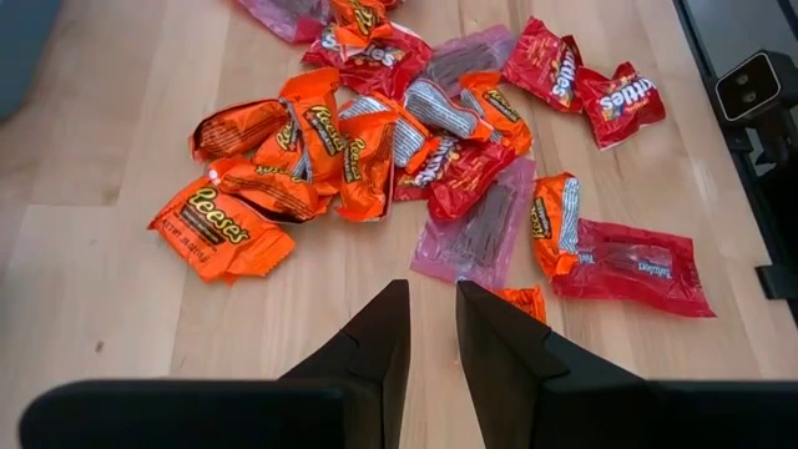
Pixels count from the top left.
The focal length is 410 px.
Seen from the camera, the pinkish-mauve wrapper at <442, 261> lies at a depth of 10.4 in.
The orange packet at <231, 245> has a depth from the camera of 9.2 in.
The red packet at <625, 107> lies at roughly 12.6 in from the camera.
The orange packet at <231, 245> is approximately 1.8 in in width.
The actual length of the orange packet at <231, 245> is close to 2.7 in.
